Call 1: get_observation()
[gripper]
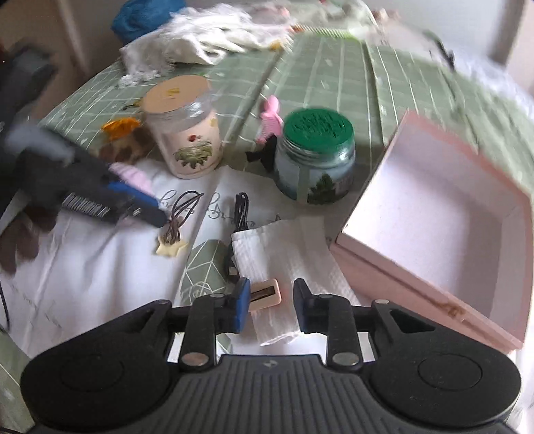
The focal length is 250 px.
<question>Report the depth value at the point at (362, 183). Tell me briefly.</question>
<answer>Roughly 27.1 centimeters.</answer>
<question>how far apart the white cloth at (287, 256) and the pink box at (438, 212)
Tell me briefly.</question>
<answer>About 18.8 centimeters, straight-line.</answer>
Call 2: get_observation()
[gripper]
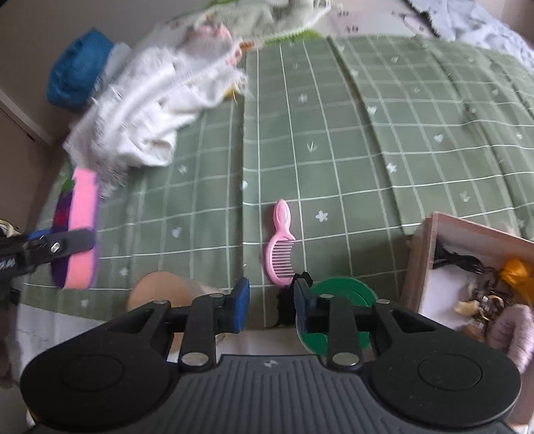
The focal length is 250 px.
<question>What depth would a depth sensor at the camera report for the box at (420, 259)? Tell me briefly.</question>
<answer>20.2 centimeters, roughly.</answer>
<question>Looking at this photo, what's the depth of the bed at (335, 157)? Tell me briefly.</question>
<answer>Roughly 31.2 centimeters from the viewpoint.</answer>
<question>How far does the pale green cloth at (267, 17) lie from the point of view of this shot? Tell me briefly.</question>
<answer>I'd say 47.8 centimeters.</answer>
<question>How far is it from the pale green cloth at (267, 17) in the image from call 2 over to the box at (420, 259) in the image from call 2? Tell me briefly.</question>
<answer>Around 60.5 centimeters, point to point.</answer>
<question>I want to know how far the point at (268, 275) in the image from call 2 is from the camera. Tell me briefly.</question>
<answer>It's about 27.4 centimeters away.</answer>
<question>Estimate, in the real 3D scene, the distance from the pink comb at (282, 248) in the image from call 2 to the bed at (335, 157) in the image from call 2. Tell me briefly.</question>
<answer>Roughly 13.4 centimeters.</answer>
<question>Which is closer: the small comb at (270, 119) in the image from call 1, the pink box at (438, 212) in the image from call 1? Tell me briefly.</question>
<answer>The pink box is in front.</answer>
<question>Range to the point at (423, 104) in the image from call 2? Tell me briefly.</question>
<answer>It's 31.4 centimeters away.</answer>
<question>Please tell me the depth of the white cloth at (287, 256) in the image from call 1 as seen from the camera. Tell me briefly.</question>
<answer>Close to 20.9 centimeters.</answer>
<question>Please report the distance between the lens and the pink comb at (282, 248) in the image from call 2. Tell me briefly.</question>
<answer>Maybe 28.2 centimeters.</answer>
